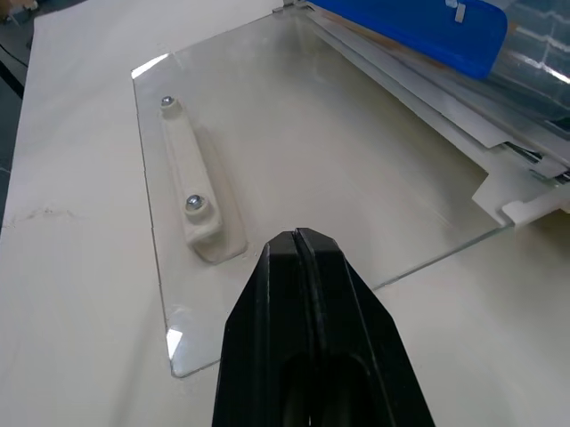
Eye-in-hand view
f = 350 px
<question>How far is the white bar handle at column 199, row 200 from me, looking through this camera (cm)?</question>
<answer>16.1 cm.</answer>
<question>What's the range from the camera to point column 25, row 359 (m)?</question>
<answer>0.168 m.</answer>
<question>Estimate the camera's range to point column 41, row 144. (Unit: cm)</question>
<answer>30.7 cm.</answer>
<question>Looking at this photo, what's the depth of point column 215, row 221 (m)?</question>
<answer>0.160 m.</answer>
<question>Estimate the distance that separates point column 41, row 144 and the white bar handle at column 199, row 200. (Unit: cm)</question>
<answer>23.2 cm.</answer>
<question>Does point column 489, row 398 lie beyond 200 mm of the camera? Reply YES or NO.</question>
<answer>NO.</answer>
